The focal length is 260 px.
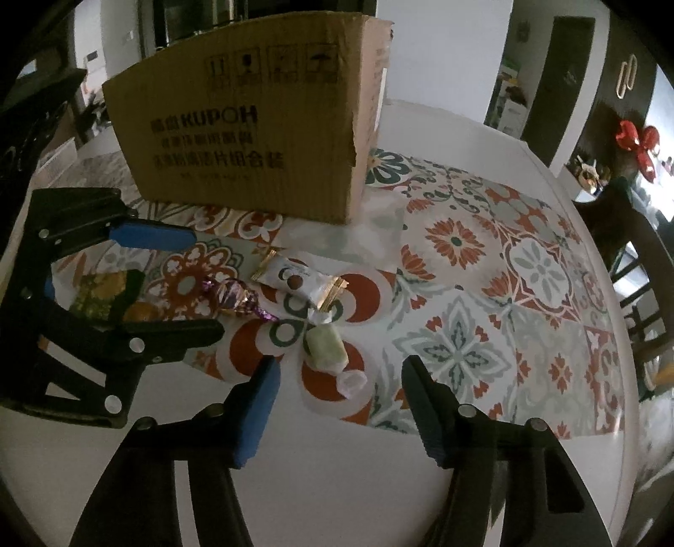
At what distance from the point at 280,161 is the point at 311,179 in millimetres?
25

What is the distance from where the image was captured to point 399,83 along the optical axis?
931 mm

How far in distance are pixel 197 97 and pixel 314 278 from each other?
0.146 metres

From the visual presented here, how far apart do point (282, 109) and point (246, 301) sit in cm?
11.2

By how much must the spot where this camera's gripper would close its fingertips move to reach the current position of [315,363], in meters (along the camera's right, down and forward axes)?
(-0.015, 0.002, 0.003)

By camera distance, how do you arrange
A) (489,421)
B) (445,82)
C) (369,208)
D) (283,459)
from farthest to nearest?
(445,82) > (369,208) > (283,459) > (489,421)

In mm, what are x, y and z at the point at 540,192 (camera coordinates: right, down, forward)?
(286, -140, 272)

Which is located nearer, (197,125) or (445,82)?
(197,125)

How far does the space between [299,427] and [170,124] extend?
219 mm

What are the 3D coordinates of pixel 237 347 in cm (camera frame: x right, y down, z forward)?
(-5.9, 3.3, 13.7)

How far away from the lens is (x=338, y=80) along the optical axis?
10.0 cm

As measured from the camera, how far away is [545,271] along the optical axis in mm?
183

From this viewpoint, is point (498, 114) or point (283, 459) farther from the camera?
point (498, 114)

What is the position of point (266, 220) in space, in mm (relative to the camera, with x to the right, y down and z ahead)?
(-60, -55, 196)

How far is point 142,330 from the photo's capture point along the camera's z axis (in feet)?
0.269

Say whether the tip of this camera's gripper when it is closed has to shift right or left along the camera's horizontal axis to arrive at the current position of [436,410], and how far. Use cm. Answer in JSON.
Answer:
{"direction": "right", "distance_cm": 3.1}

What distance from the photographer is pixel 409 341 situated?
0.144 metres

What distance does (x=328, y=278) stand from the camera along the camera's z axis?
0.158m

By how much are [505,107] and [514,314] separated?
11.261 ft

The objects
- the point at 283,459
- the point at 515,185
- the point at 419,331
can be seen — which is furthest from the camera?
the point at 515,185

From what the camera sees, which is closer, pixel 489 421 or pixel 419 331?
pixel 489 421

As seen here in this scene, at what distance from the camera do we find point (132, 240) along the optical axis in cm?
11.6

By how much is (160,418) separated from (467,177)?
35.9 cm

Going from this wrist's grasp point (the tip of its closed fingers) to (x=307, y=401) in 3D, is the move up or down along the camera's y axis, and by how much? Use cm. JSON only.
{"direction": "down", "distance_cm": 2.0}

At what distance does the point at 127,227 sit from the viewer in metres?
0.108

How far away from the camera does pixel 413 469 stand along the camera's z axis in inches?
4.07

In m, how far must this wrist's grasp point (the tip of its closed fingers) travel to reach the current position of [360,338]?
0.020
